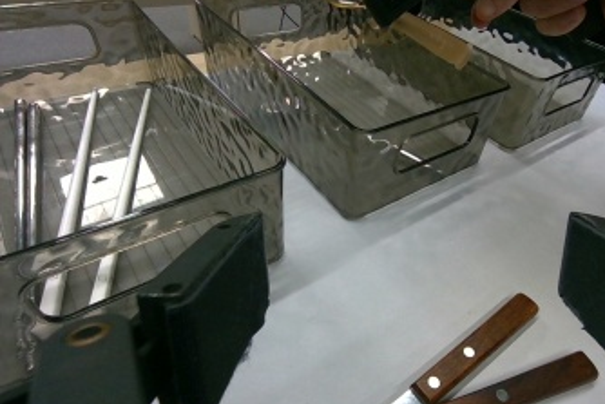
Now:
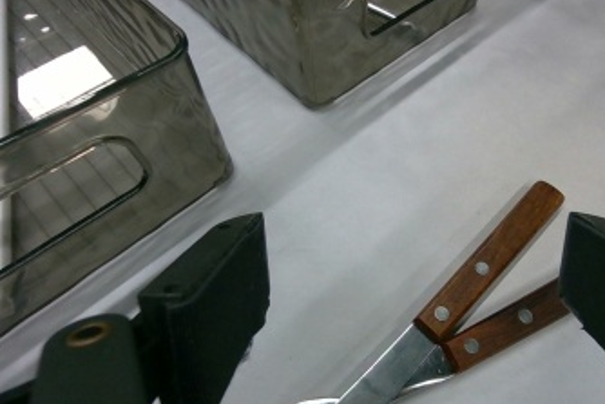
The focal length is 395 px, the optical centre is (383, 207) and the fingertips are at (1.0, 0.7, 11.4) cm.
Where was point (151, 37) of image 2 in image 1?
[256, 156]
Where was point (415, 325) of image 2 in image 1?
[412, 389]
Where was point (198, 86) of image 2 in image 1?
[281, 190]
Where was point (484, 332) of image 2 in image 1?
[467, 403]
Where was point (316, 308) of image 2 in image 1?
[331, 368]
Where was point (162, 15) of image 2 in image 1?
[272, 144]
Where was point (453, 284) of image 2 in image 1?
[445, 361]
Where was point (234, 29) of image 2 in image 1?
[300, 157]
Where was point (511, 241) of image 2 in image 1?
[494, 335]
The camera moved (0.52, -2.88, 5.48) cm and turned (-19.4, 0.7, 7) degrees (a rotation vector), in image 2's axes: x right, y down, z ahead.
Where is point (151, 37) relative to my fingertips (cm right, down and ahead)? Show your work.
Same point in image 1: (256, 156)
Lens distortion: small
Corrected for the turn = (256, 156) rotated by (19.4, -0.7, -7) degrees = (223, 27)
Shift in x = 223 - 151 = 72 px
Pixels from centre = 223 - 383 = -160 px
Depth = (focal length · move right - pixels from centre · move ahead) / shift = (395 · 0.52 - (-160) · 5.48) / 72 = (205.4 - (-876.8)) / 72 = 1082.2 / 72 = 15.0 cm
Right of the camera = (x - centre x) · depth / focal length = (151 - 383) · 15.0 / 395 = -8.8 cm
Down from the camera = (y - centre y) · depth / focal length = (37 - 207) · 15.0 / 395 = -6.5 cm
From the fingertips = (right, down, depth) - fingertips = (-8.8, -6.5, 15.0) - (1.0, 0.7, 11.4) = (-9.8, -7.2, 3.6) cm
Between the fingers? no
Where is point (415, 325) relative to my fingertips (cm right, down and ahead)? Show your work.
Same point in image 1: (412, 389)
Lens distortion: small
Corrected for the turn = (412, 389) rotated by (19.4, -0.7, -7) degrees = (417, 240)
Shift in y = 240 - 325 = -85 px
Pixels from centre = 240 - 207 = 33 px
Depth = (focal length · move down - pixels from centre · move ahead) / shift = (395 · (-2.88) - 33 · 5.48) / (-85) = (-1137.6 - 180.84) / (-85) = -1318.44 / (-85) = 15.5 cm
Right of the camera = (x - centre x) · depth / focal length = (415 - 383) · 15.5 / 395 = 1.3 cm
Down from the camera = (y - centre y) · depth / focal length = (325 - 207) · 15.5 / 395 = 4.6 cm
From the fingertips = (right, down, depth) - fingertips = (1.3, 4.6, 15.5) - (1.0, 0.7, 11.4) = (0.3, 3.9, 4.1) cm
Between the fingers? no
